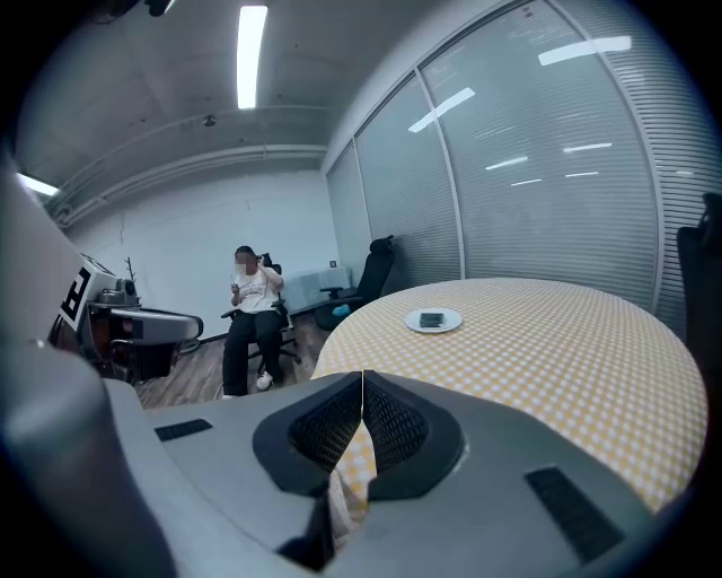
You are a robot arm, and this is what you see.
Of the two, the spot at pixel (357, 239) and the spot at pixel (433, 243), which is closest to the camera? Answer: The nearer one is the spot at pixel (433, 243).
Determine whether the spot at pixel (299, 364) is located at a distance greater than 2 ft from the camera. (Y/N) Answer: Y
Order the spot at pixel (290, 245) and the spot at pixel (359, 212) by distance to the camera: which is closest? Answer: Going with the spot at pixel (359, 212).
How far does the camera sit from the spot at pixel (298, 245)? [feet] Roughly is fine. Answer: Close to 8 ft.
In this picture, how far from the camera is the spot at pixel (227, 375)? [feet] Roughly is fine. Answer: Around 3 ft.
